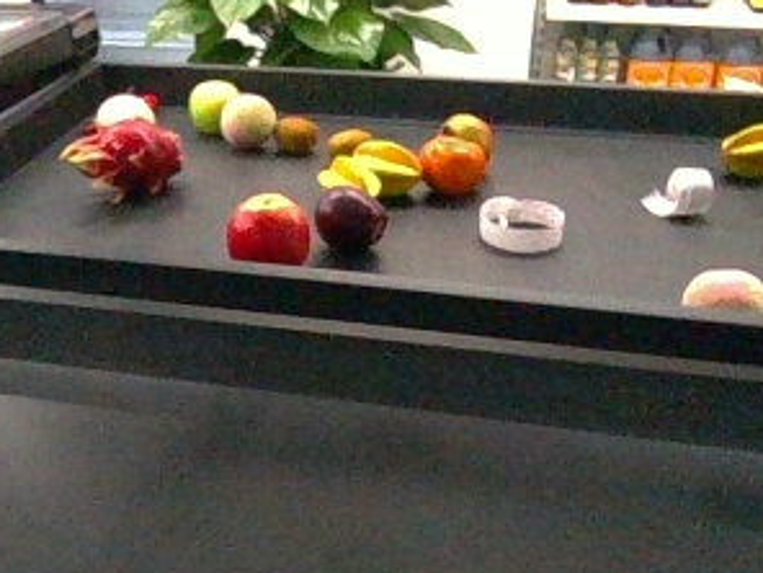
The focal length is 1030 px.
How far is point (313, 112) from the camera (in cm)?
161.8
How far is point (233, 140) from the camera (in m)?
1.474
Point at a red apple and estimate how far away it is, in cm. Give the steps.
Location: (269, 231)
Opposite edges: (227, 225), (310, 231)
Apparent size = √((310 − 227)² + (231 − 225)²) = 83 px
True size ≈ 9.0 cm
Distance from the camera = focal length × true size / apparent size = 1030 × 9.0 / 83 = 111.7 cm
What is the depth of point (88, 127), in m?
1.577
